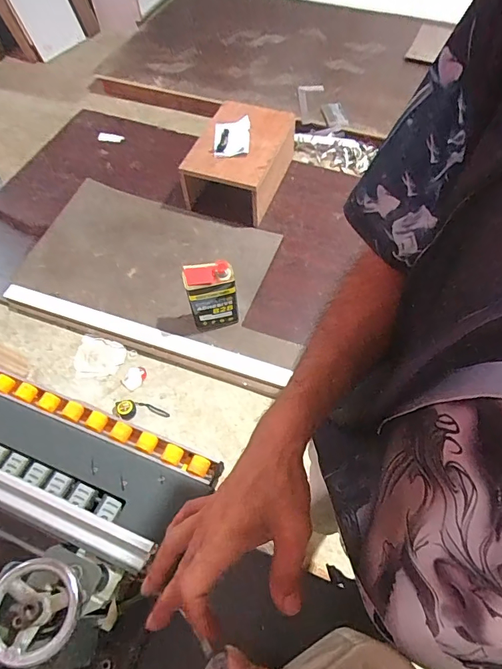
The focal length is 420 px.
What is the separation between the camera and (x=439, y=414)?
0.890 feet

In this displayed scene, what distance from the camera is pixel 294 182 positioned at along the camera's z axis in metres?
1.968

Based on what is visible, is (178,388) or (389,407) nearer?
(389,407)

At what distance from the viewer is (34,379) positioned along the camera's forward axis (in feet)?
5.069

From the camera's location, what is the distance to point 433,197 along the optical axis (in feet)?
1.044

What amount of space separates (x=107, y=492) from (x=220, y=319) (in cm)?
103.5

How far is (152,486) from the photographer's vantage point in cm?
58.5

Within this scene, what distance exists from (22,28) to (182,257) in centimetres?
149.5

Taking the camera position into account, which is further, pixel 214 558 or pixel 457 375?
pixel 214 558

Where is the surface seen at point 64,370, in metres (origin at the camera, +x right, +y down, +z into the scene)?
(-0.681, 0.135, 1.546)

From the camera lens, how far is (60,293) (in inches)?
66.81

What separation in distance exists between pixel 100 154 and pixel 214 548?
2.246 meters

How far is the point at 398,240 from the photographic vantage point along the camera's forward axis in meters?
0.358

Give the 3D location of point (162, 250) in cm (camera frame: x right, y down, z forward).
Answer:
(-36.8, -34.3, 178.5)

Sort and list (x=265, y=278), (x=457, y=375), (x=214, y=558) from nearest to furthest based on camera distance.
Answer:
(x=457, y=375) < (x=214, y=558) < (x=265, y=278)

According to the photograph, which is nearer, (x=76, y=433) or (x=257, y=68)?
(x=76, y=433)

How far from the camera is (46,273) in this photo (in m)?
1.769

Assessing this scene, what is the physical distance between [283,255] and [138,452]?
1323 millimetres

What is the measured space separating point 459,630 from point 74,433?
0.562 metres

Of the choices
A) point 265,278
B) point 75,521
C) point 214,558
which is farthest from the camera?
point 265,278

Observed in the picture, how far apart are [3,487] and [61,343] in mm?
1260

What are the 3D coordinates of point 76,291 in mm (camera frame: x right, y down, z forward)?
(-681, -165, 1684)

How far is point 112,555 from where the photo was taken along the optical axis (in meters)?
0.416
